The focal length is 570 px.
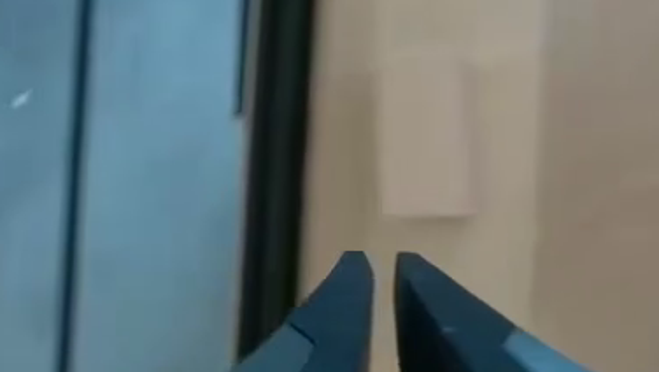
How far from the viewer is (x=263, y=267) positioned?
241mm

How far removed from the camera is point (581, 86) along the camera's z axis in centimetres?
19.9

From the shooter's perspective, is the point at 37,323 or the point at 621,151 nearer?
the point at 621,151

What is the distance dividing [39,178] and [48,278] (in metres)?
0.257

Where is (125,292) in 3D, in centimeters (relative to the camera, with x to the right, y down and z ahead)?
(-45.9, 23.8, 127.7)

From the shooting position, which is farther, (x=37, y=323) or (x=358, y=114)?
(x=37, y=323)

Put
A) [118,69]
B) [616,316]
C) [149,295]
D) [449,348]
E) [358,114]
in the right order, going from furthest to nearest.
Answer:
[118,69], [149,295], [358,114], [616,316], [449,348]

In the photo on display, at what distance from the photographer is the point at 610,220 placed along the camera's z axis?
191mm

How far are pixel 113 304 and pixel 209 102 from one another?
0.512 meters

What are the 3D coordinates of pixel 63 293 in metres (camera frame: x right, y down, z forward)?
(-0.639, 0.259, 1.364)

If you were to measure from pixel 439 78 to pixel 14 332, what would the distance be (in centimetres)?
155.1

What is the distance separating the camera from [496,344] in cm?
6.8

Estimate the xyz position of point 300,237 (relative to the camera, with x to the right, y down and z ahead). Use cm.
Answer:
(-1.3, 2.2, 24.8)

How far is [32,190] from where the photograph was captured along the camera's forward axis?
145.8cm

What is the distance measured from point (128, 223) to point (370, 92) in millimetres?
1161

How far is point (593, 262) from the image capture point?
0.193 meters

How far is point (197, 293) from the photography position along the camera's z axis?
3.872 feet

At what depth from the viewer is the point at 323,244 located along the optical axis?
0.243m

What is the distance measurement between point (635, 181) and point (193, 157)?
110.5cm

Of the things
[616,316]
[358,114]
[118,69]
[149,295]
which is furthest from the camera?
[118,69]

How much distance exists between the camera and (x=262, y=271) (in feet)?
0.791

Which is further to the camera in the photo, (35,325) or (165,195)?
(35,325)

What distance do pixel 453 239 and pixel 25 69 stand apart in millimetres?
1597
